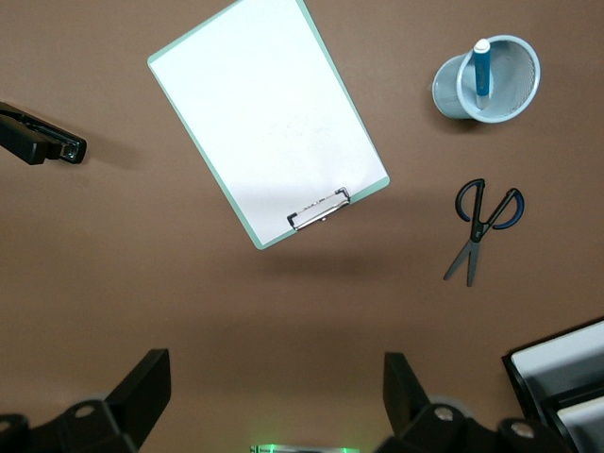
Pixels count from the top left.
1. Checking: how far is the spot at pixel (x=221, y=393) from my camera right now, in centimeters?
About 62.8 centimeters.
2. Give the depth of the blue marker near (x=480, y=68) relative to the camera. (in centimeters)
Approximately 39.6 centimeters.
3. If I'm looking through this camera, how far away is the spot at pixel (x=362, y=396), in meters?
About 0.617 meters from the camera.
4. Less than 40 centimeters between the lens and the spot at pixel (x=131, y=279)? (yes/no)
no
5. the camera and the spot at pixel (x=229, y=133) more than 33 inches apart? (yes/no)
no
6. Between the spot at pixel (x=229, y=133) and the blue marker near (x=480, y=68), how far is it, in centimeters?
approx 32.4 centimeters
